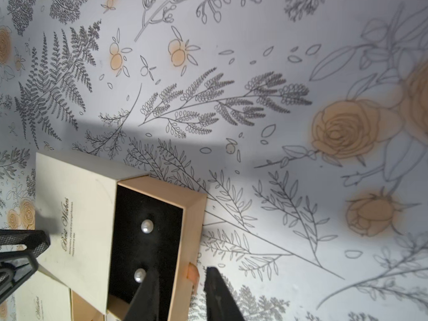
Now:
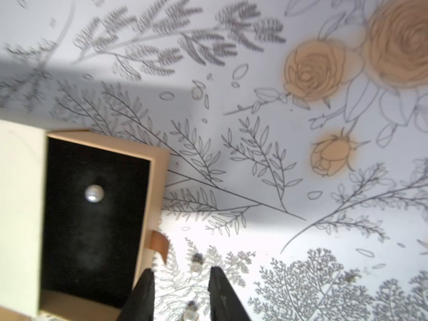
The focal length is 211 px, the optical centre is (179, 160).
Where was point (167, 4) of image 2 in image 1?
[206, 79]
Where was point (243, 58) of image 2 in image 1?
[271, 119]
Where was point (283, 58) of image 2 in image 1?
[310, 118]
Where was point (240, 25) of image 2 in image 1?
[267, 91]
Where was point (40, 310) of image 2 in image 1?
[107, 309]
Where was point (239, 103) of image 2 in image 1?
[268, 158]
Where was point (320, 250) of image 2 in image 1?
[364, 315]
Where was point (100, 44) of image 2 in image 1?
[157, 111]
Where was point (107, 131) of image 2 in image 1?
[161, 176]
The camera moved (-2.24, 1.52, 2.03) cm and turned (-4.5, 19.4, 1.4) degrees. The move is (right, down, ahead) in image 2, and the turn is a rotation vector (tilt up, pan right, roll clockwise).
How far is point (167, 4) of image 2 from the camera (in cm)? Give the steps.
Same point in image 1: (206, 79)
Lens distortion: small, but non-square pixels can throw off triangulation
Depth: about 10.3 cm
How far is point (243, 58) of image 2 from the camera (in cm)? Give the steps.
Same point in image 1: (271, 119)
Lens distortion: small, but non-square pixels can throw off triangulation
Depth: about 10.2 cm
